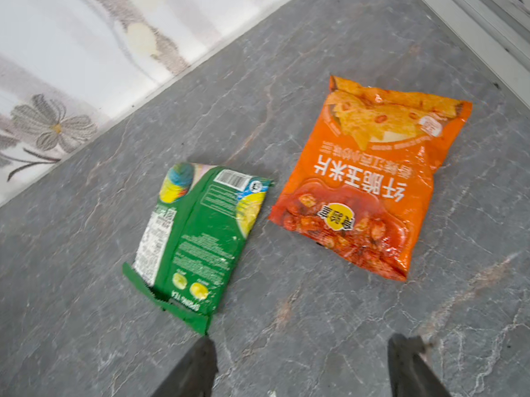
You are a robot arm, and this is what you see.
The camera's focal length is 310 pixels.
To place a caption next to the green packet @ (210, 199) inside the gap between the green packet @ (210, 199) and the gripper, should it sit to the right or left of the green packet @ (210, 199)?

right

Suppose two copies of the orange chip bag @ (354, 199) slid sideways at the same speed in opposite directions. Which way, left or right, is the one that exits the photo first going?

right

